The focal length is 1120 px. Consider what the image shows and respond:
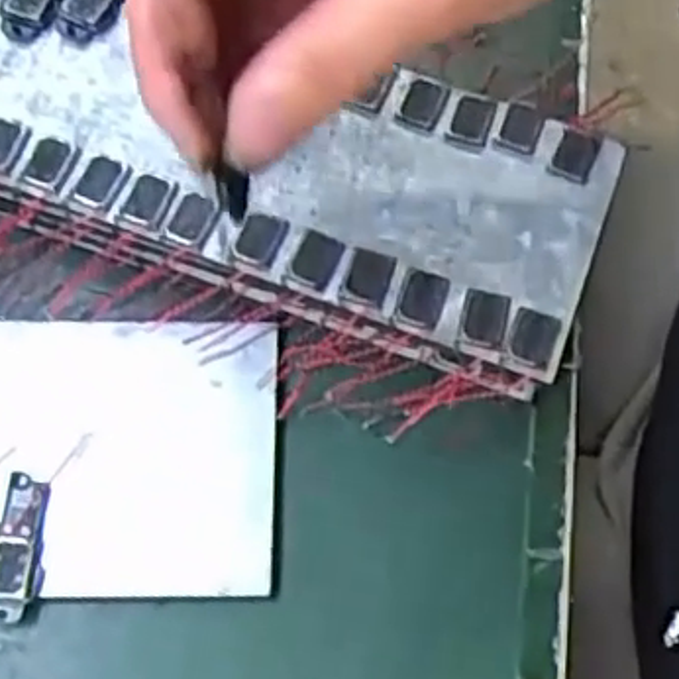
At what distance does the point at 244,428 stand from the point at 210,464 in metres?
0.014

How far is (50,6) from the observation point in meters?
0.345

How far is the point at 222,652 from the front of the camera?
0.317 meters

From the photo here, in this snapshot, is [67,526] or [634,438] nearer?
[67,526]

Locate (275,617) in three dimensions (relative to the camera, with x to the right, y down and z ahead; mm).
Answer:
(-18, 78, 320)

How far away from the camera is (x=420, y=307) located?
0.316m

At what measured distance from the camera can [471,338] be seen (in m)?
0.312

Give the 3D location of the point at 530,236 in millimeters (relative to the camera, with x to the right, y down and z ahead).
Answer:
(56, -30, 324)

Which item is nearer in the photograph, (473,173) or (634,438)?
(473,173)

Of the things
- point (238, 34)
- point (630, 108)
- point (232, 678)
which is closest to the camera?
point (238, 34)

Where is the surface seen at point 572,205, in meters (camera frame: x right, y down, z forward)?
(0.069, -0.040, 0.328)

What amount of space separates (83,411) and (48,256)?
5.2 cm

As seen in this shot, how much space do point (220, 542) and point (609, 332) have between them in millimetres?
248

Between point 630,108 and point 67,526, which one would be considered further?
point 630,108

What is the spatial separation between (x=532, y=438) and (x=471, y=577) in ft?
0.148

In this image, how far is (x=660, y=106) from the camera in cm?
46.2

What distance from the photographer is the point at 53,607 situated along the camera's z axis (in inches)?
12.63

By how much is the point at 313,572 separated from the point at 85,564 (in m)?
0.064

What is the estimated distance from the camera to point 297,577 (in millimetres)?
325

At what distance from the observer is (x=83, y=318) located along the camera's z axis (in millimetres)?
342

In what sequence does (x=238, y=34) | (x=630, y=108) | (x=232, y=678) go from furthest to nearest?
(x=630, y=108) > (x=232, y=678) > (x=238, y=34)

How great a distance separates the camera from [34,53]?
1.121 ft
